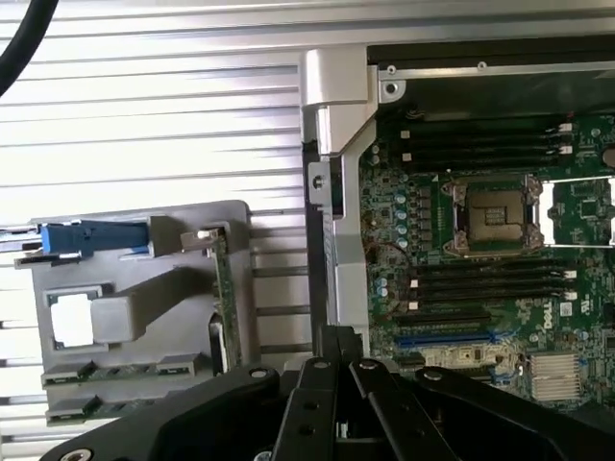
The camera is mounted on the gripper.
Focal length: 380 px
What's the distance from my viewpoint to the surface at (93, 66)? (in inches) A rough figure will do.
about 15 in
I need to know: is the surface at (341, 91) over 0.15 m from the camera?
yes
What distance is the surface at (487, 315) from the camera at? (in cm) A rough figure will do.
about 36 cm
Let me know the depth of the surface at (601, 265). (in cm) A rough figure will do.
about 36 cm
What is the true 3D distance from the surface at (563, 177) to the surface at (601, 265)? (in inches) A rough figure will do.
about 4 in
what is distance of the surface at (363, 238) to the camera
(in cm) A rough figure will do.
about 36 cm
